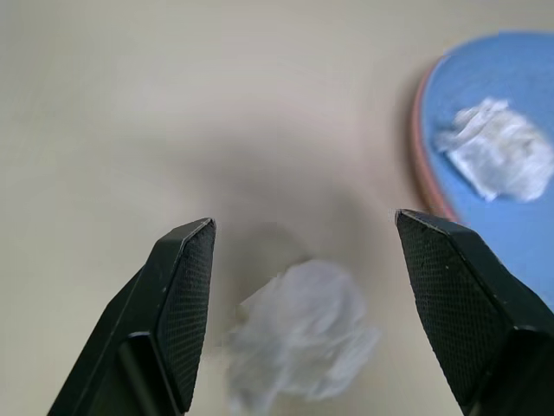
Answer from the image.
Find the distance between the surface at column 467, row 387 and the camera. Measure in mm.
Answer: In camera coordinates, the surface at column 467, row 387 has a depth of 66 mm.
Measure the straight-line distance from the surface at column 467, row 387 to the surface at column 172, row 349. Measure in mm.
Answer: The surface at column 172, row 349 lies at a distance from the surface at column 467, row 387 of about 57 mm.
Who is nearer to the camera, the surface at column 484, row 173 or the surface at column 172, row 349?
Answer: Of the surface at column 484, row 173 and the surface at column 172, row 349, nearest the camera position is the surface at column 172, row 349.
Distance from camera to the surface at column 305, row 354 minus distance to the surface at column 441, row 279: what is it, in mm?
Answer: From the viewpoint, the surface at column 305, row 354 is farther than the surface at column 441, row 279 by approximately 37 mm.
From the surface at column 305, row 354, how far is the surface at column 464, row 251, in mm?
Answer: The segment joining the surface at column 305, row 354 and the surface at column 464, row 251 has a length of 65 mm.
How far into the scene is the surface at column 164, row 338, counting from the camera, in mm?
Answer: From the lens, the surface at column 164, row 338 is about 61 mm away.
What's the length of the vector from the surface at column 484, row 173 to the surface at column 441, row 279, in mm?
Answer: Taking depth into account, the surface at column 484, row 173 and the surface at column 441, row 279 are 132 mm apart.
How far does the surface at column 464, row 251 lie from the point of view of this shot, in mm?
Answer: The depth of the surface at column 464, row 251 is 69 mm.
